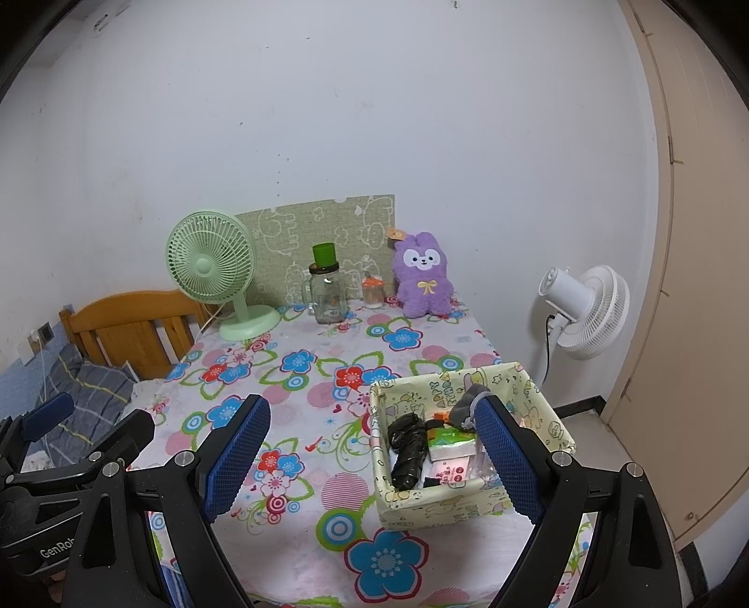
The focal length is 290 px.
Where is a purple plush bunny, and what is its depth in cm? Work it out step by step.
Pixel: (420, 262)
Opposite edges: (397, 279), (446, 271)
Apparent size = √((446 - 397)² + (279 - 271)²) = 50 px
Physical size ≈ 12.1 cm
Distance from the camera = focal length × physical size / apparent size = 290 × 12.1 / 50 = 70.2 cm
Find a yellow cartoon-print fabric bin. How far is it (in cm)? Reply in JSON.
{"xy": [425, 507], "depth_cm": 20.8}
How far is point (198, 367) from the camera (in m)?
0.557
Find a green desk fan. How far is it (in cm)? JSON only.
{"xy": [209, 248], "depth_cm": 50.8}
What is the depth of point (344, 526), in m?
0.259
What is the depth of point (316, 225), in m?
0.723
